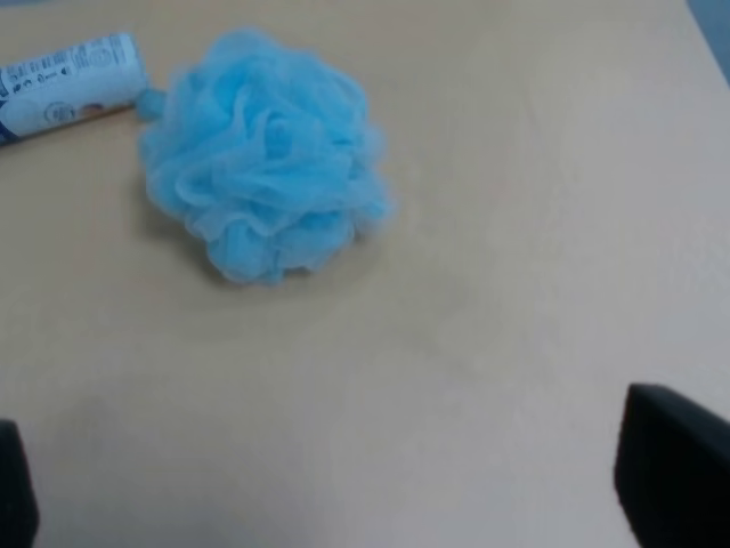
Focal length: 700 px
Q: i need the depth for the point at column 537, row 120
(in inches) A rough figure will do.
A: 20 inches
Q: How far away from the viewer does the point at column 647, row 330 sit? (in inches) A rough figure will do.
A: 16 inches
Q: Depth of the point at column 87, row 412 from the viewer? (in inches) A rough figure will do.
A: 16 inches
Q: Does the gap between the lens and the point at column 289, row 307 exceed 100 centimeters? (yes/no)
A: no
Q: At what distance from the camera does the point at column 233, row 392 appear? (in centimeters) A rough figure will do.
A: 41 centimeters
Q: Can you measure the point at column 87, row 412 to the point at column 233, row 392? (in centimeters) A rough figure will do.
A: 8 centimeters
